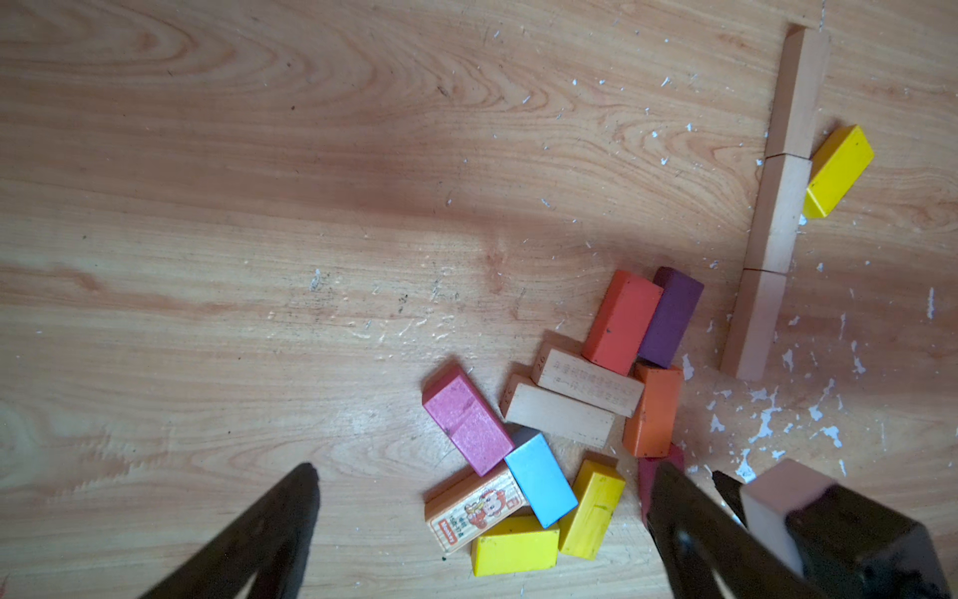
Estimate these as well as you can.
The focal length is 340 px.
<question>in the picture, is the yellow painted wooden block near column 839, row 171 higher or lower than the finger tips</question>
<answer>Higher</answer>
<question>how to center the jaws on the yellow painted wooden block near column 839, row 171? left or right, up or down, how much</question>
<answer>Right 10.2 inches; up 2.0 inches</answer>
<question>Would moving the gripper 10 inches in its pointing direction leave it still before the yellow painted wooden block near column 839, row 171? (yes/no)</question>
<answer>No</answer>
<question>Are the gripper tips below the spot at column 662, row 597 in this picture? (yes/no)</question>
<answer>No</answer>
